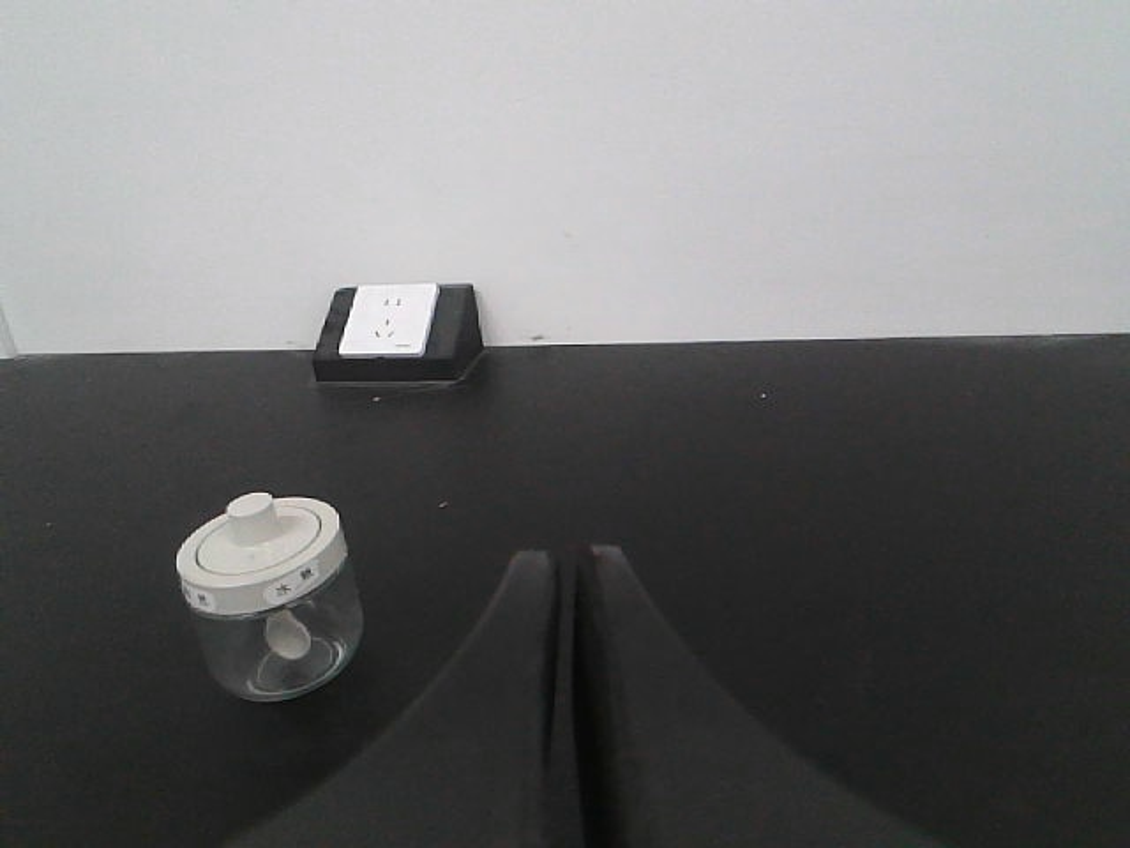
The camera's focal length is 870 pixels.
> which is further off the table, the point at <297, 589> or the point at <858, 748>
the point at <297, 589>
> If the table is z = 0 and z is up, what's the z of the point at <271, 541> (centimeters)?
8.3cm
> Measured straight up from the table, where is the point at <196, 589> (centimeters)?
7.7cm
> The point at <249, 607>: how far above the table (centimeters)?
6.8cm
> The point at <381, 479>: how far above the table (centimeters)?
0.0cm
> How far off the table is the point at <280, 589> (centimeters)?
7.3cm
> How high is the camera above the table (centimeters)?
31.5cm
